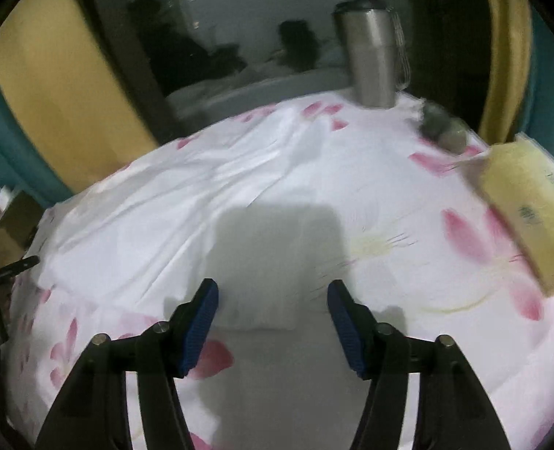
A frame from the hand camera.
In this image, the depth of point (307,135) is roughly 27.0 cm.
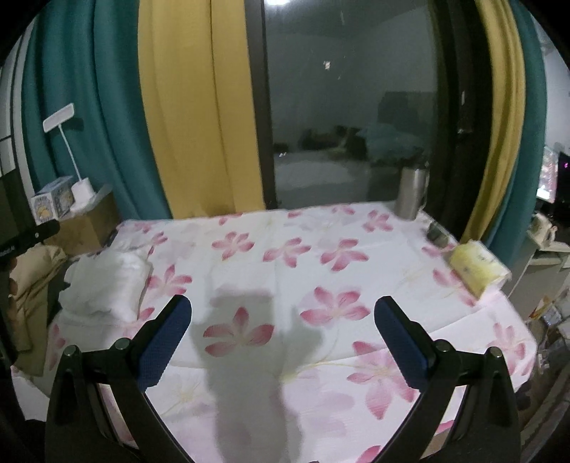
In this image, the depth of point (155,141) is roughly 44.5 cm.
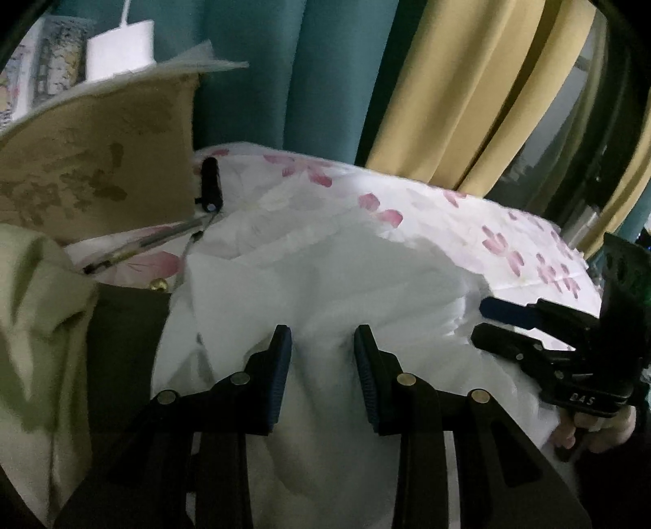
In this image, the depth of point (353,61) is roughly 20.8 cm.
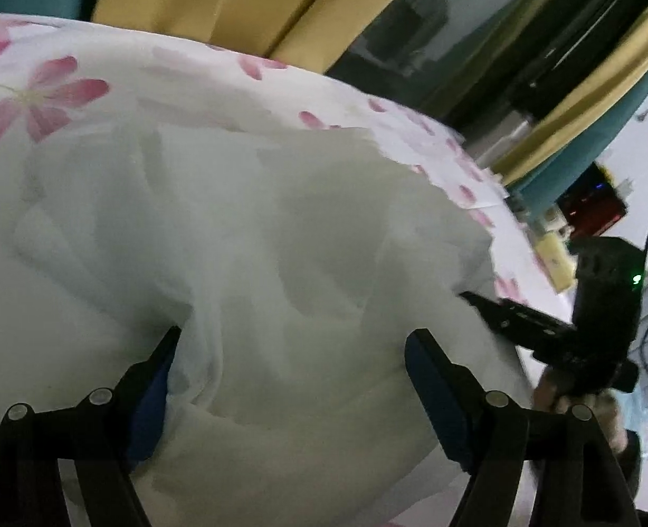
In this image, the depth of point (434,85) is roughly 96.8 cm.
